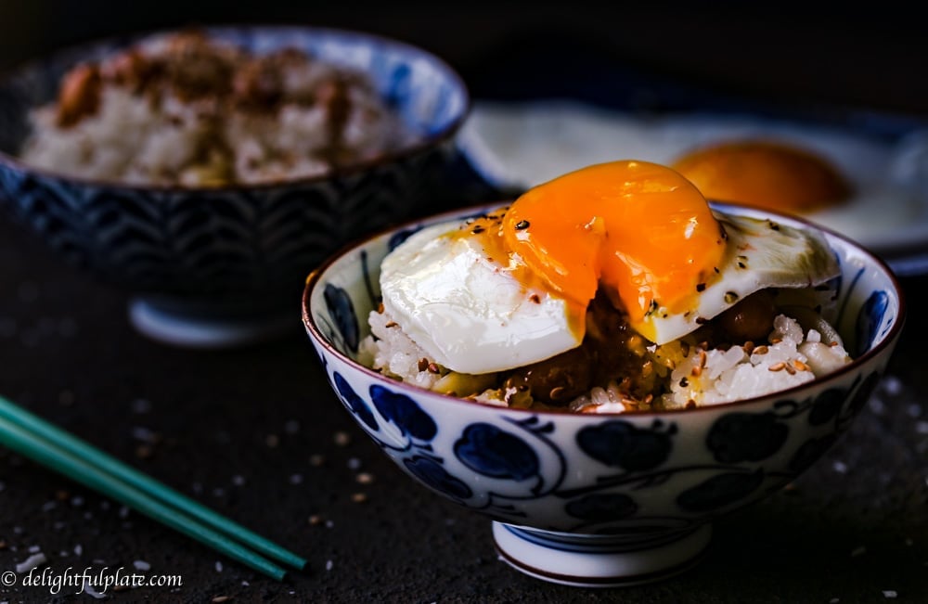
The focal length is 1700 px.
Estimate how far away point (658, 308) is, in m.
0.317
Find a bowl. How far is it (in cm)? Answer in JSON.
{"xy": [599, 459], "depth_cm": 29.9}
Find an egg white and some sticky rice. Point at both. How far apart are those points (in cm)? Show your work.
Egg white: pixel (539, 318), depth ≈ 31.6 cm
Sticky rice: pixel (664, 380), depth ≈ 32.6 cm
Difference in the image plane ≈ 2.7 cm
Depth difference = 32.6 - 31.6 = 1.0 cm
Distance = √(difference in the image plane² + depth difference²) = √(2.7² + 1.0²) = 2.9 cm
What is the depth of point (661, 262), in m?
0.320
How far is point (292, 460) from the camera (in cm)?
39.8
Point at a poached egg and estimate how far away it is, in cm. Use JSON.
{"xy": [587, 252], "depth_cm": 32.2}
